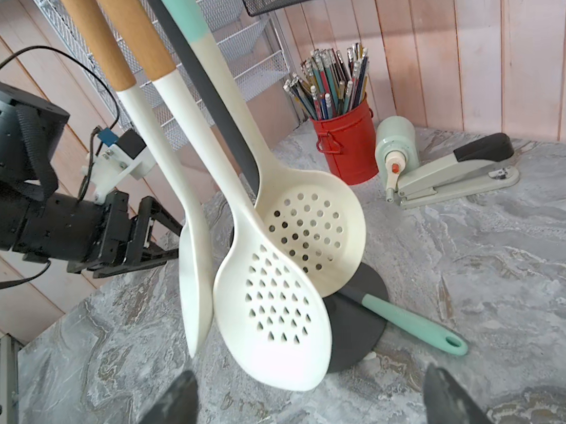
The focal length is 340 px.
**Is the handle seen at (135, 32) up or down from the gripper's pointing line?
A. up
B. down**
A

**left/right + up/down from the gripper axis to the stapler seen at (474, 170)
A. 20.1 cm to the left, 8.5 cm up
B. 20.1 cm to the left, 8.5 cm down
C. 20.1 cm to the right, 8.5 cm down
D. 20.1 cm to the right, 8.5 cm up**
C

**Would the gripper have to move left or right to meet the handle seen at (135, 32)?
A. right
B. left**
B

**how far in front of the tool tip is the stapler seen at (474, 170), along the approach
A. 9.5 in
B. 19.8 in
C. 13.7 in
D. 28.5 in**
C

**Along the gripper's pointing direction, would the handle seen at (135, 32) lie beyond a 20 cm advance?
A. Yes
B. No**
B

